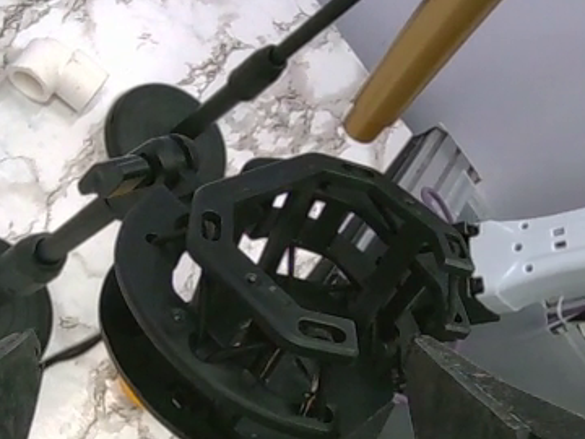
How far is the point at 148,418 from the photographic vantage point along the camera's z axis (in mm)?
446

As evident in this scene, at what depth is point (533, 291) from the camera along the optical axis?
508mm

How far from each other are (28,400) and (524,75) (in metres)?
0.710

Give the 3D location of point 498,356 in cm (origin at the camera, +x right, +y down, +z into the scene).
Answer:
(24.0, 16.2, 75.0)

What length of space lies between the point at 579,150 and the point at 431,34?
474mm

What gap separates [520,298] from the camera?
51.4 centimetres

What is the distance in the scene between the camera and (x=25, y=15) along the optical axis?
1.606 feet

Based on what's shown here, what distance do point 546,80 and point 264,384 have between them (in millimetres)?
669

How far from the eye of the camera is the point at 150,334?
0.151m

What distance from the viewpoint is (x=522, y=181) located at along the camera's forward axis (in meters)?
0.817

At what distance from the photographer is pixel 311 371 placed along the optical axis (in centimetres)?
16.6

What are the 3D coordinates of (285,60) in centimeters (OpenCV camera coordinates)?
(-0.6, -10.3, 42.7)

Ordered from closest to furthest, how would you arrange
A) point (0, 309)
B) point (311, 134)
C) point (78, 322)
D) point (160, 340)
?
point (160, 340), point (0, 309), point (78, 322), point (311, 134)

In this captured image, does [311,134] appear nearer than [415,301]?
No

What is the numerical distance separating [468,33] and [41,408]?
34.4 cm

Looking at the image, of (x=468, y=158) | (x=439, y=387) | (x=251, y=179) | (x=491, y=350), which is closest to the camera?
(x=439, y=387)

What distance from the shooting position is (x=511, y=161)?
808 millimetres

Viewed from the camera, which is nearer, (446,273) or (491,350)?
(446,273)

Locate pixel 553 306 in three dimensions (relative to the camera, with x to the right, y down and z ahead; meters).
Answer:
(0.339, 0.115, 0.845)

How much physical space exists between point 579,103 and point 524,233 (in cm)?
28.1

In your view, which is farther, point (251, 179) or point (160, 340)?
point (251, 179)

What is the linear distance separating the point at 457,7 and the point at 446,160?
48.1cm

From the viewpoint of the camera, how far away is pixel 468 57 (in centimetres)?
75.6
